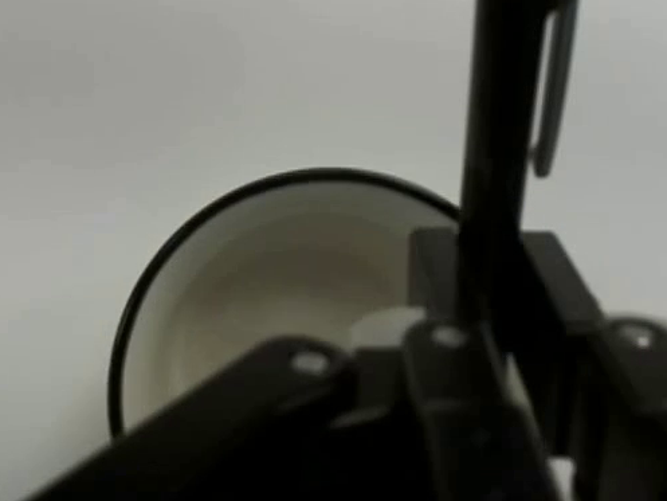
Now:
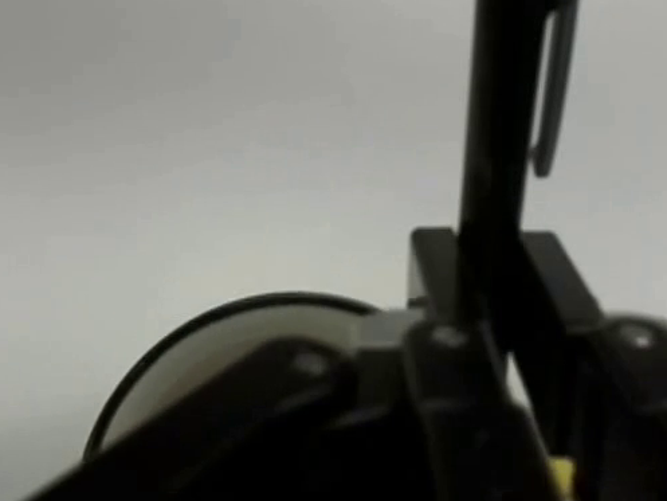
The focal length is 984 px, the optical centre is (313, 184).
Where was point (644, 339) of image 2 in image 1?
on the gripper
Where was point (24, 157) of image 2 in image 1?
[84, 24]
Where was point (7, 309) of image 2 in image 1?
[60, 175]
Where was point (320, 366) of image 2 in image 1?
on the gripper
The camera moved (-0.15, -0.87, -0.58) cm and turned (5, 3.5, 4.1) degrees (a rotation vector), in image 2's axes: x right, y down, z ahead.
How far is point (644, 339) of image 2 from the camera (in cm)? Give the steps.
Same point in image 1: it moves with the camera, so can't triangulate
Estimated depth ≈ 12.8 cm
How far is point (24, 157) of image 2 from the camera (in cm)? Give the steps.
Same point in image 1: (84, 24)
Lens distortion: small
With the camera's turn undone = (84, 24) rotated by (-5, -3.5, -4.1) degrees = (14, 128)
Parallax in y = 128 - 157 = -29 px
Pixels from centre = 128 - 184 = -56 px
Depth = (focal length · move down - pixels from centre · move ahead) / parallax = (984 · (-0.87) - (-56) · (-0.58)) / (-29) = (-856.08 - 32.48) / (-29) = -888.56 / (-29) = 30.6 cm
